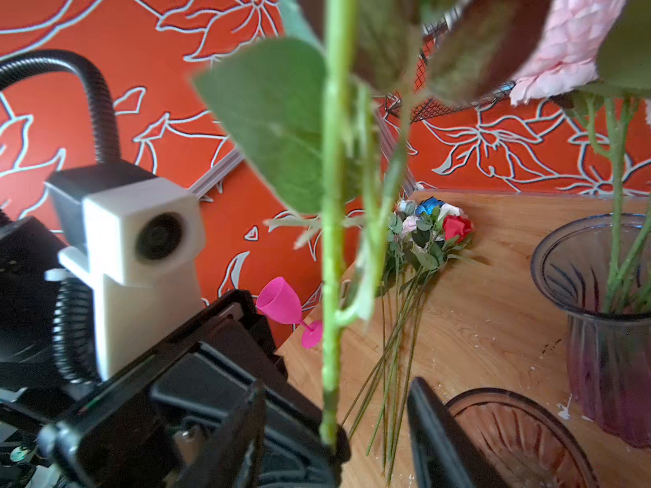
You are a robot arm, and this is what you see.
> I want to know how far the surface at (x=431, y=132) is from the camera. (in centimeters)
73.7 cm.
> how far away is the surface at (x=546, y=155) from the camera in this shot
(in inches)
21.3 in.
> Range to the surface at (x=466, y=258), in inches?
22.7 in.
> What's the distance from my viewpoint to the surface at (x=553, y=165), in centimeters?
53.9 cm.
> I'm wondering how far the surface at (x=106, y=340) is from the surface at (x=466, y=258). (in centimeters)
60.3 cm.
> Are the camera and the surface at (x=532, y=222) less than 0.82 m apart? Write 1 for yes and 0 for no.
1
